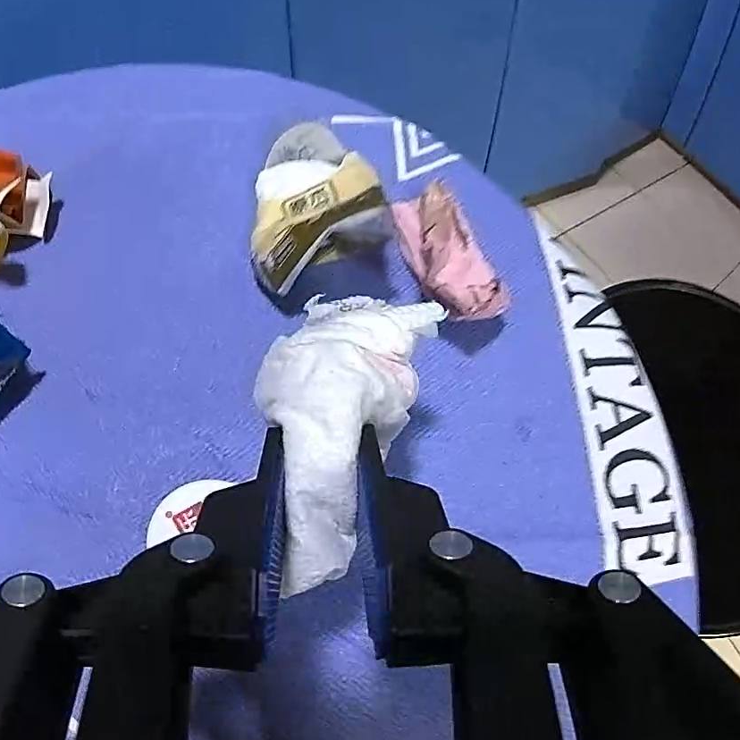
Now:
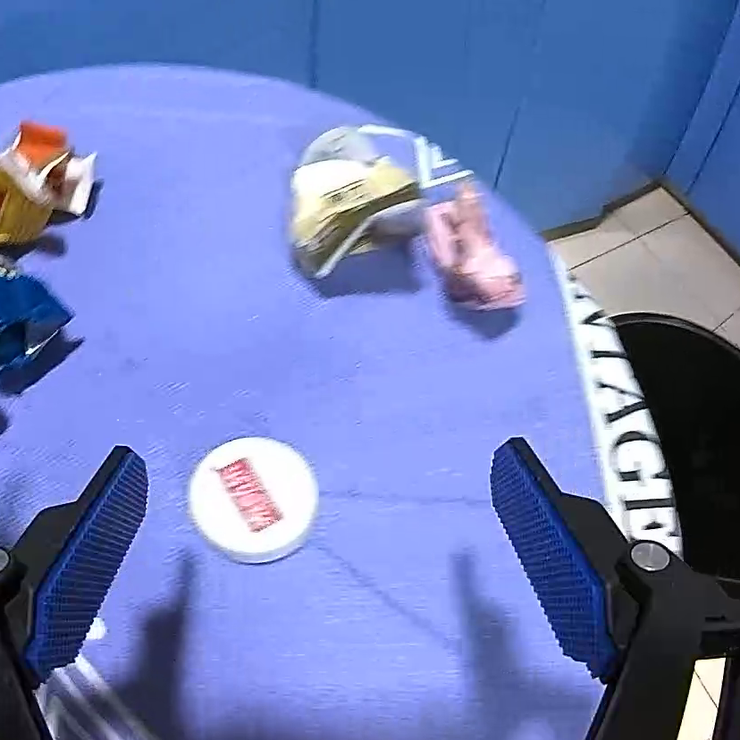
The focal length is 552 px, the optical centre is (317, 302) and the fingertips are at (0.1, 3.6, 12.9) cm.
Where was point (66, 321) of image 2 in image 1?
[26, 356]
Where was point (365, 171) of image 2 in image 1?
[330, 171]
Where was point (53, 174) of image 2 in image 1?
[9, 199]
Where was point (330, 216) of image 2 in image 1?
[285, 229]
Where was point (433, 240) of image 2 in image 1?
[404, 245]
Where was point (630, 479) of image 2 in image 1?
[625, 505]
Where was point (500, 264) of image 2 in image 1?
[477, 270]
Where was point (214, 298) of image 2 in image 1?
[174, 321]
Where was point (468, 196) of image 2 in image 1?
[435, 198]
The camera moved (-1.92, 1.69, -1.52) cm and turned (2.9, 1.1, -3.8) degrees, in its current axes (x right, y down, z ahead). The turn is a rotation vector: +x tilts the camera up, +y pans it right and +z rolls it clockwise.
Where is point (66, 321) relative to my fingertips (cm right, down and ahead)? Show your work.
In image 1: (26, 356)
Lens distortion: too large to triangulate
Estimated depth ~ 20.2 cm
Right of the camera ~ -9.9 cm
Down from the camera ~ 0.7 cm
From the fingertips = (right, down, depth) - fingertips = (-9.9, 0.7, 20.2) - (0.1, 3.6, 12.9) = (-10.0, -2.9, 7.3) cm
Would closing now pinch that exact spot? no
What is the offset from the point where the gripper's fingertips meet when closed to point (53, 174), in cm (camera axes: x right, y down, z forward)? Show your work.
In image 1: (9, 199)
Lens distortion: too large to triangulate
Estimated depth ~ 24.5 cm
Right of the camera ~ -13.1 cm
Down from the camera ~ -6.3 cm
From the fingertips = (right, down, depth) - fingertips = (-13.1, -6.3, 24.5) - (0.1, 3.6, 12.9) = (-13.2, -9.9, 11.6) cm
Would closing now pinch that exact spot? no
